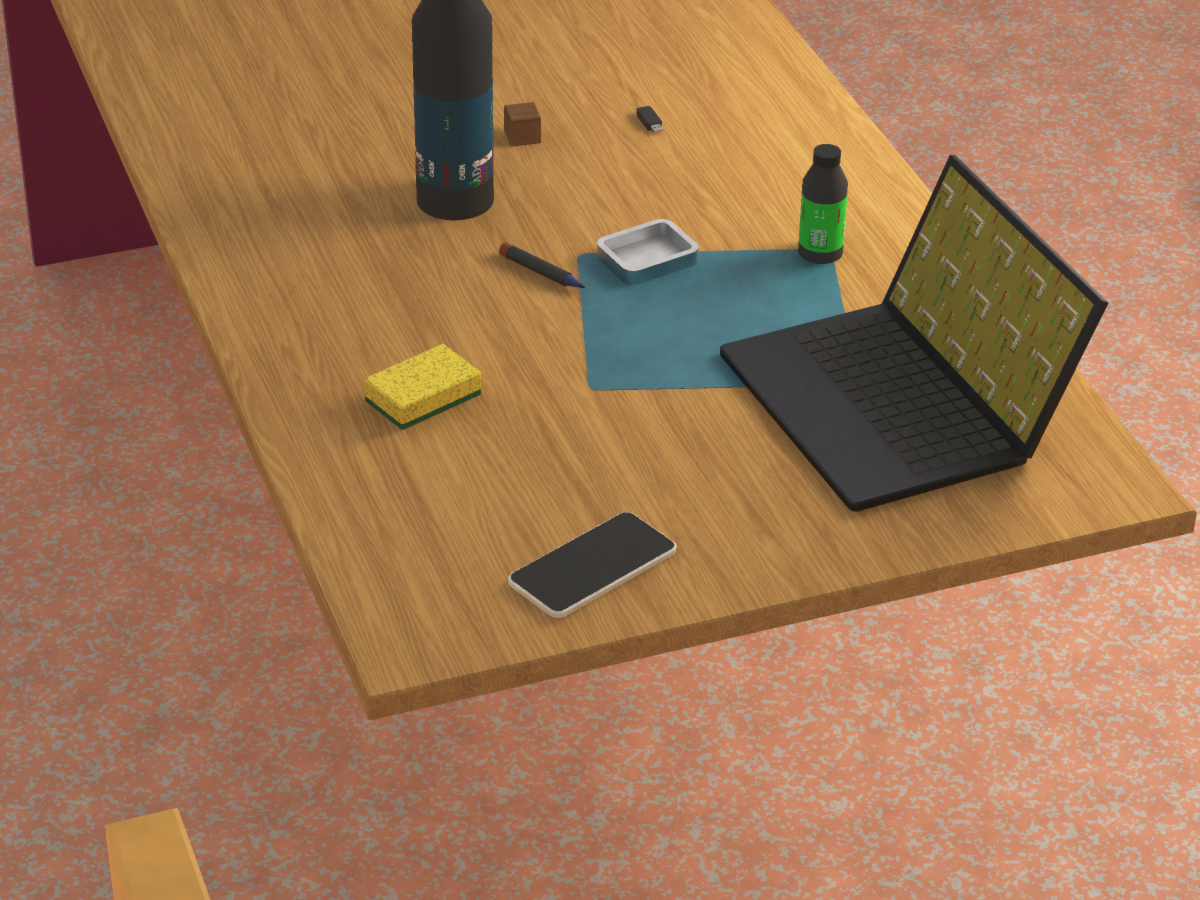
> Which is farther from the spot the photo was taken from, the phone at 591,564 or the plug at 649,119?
The plug
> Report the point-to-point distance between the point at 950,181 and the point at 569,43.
Roughly 0.72 m
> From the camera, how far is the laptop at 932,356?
Roughly 3.19 m
